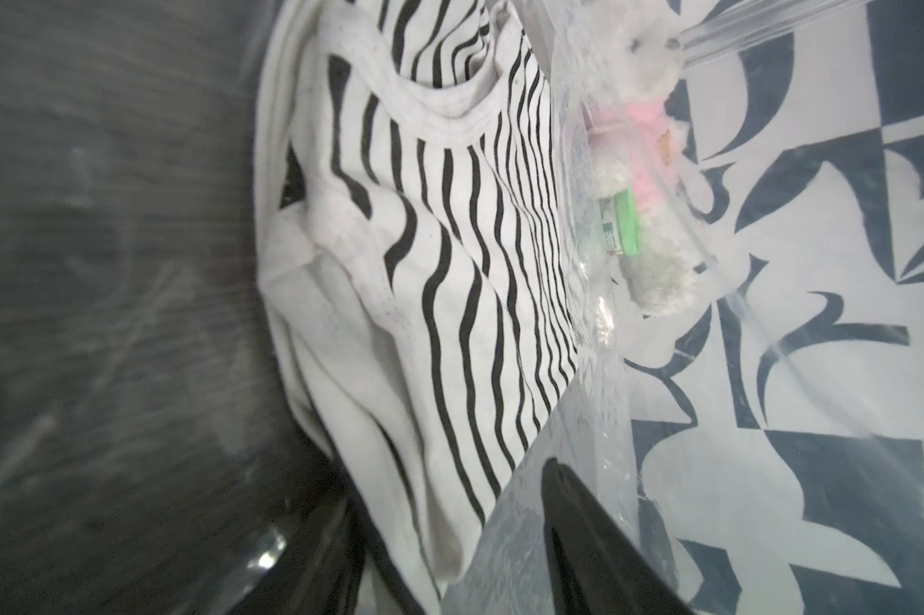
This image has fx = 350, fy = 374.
The gripper's remaining advance to be level with the striped cloth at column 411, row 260 is 3 centimetres.
The arm's lateral step to align the jaws with the striped cloth is 1 centimetre left.
